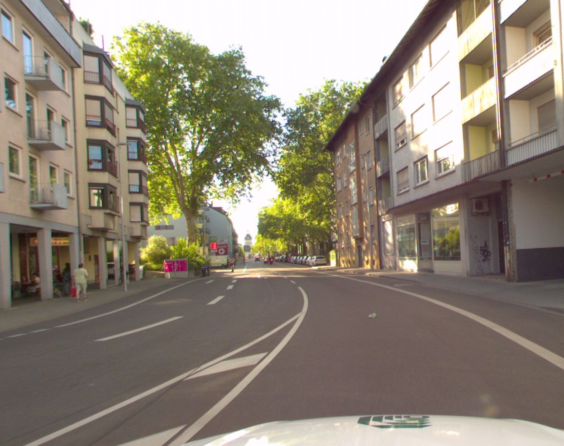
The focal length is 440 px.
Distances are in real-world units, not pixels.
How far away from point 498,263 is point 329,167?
34519mm

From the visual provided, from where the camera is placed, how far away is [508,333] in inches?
259

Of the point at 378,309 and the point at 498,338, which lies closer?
the point at 498,338

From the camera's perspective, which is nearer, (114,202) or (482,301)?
(482,301)

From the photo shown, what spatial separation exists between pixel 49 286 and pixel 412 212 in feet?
61.5

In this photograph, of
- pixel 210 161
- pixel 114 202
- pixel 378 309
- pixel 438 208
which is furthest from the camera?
pixel 210 161

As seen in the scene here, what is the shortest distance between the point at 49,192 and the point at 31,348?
57.4ft

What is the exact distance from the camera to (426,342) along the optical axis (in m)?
6.40

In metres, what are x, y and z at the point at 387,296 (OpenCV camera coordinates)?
(3.27, 2.21, 13.00)

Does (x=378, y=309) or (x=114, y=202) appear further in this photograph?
(x=114, y=202)

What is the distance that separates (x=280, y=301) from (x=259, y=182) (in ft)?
174

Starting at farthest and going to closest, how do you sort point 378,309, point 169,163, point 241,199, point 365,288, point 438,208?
1. point 241,199
2. point 169,163
3. point 438,208
4. point 365,288
5. point 378,309

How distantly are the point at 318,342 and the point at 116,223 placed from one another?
102ft

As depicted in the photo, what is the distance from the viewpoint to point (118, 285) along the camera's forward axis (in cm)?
3288

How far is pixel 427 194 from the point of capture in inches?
893

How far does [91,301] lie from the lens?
21033mm

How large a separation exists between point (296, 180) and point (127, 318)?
139 ft

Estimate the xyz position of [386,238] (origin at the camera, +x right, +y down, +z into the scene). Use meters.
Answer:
(7.61, 1.07, 30.82)

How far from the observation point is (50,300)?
72.9 feet

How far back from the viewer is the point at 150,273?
4816 centimetres

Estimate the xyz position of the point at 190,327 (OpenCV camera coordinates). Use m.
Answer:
(-1.79, 2.19, 9.88)

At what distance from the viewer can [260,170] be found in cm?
6262

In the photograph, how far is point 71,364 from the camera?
279 inches
